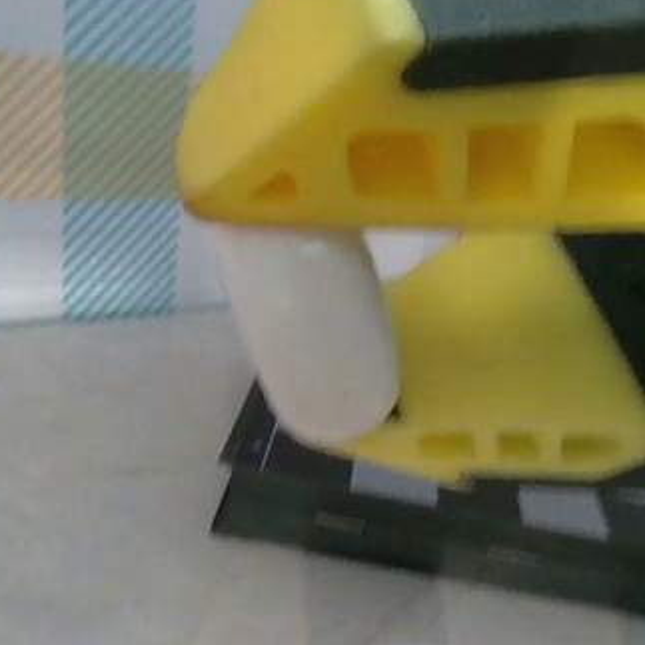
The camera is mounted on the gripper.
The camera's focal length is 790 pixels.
Side to side, the width of the white case at x=304, y=334 is about 2.0 cm.
